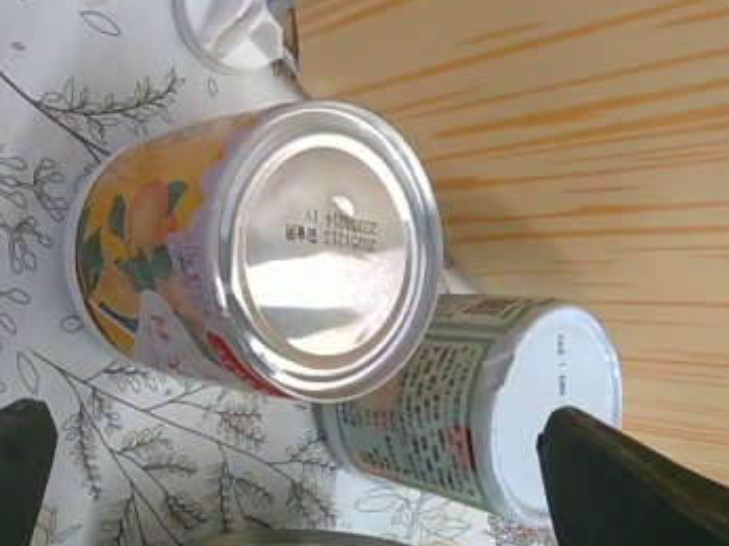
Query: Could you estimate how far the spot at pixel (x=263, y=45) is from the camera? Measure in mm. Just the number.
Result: 237
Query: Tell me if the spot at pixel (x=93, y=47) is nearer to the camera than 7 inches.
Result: no
